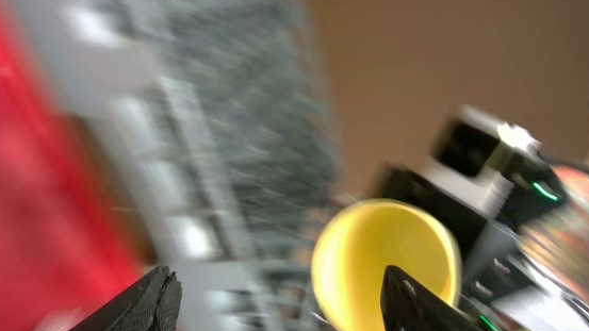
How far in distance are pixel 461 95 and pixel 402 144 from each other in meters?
0.16

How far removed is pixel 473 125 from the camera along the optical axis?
25.8cm

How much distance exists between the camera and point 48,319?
21.9cm

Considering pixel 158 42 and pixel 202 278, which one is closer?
pixel 158 42

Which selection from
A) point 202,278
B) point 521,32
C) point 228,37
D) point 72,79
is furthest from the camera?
point 521,32

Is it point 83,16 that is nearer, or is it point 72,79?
point 83,16

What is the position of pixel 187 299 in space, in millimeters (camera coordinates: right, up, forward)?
(-100, -126, 322)

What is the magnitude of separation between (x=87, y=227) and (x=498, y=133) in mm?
309

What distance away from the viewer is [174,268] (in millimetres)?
308

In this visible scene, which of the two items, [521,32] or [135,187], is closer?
[135,187]

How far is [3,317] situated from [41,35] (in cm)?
18.1

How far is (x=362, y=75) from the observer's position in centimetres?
78.9

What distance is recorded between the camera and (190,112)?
261 mm

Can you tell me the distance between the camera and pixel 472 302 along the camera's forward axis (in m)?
0.25

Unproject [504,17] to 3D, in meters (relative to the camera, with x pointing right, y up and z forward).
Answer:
(0.426, 0.301, 0.709)

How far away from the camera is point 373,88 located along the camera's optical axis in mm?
790

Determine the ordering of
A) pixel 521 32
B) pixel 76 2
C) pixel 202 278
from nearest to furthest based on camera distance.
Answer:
pixel 76 2 → pixel 202 278 → pixel 521 32

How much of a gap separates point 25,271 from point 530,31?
2.878 ft

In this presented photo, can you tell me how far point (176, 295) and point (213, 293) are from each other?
24.4 centimetres

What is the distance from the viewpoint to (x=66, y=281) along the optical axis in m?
0.23

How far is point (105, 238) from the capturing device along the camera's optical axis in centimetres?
26.6

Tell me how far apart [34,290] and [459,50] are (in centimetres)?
80.3

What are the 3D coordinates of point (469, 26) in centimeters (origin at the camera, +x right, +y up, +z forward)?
(36.3, 29.1, 72.6)
